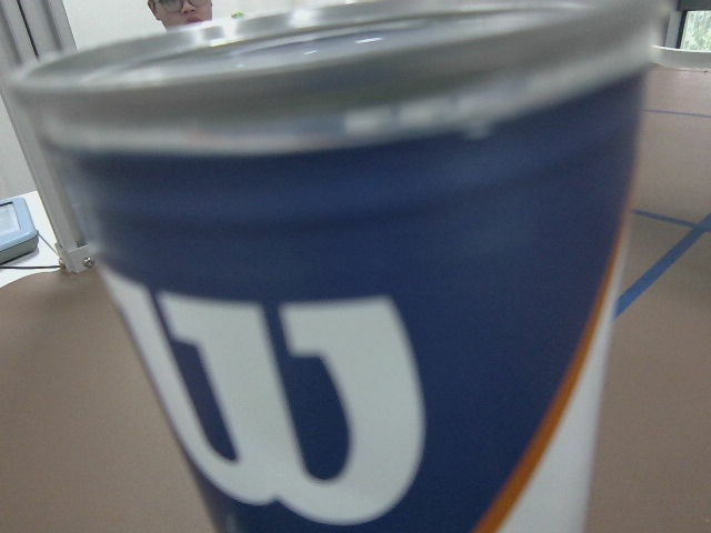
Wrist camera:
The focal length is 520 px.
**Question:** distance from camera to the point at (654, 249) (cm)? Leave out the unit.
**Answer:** 43.4

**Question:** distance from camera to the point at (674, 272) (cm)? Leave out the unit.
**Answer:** 39.9

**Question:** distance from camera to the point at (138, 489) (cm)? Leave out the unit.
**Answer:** 26.4

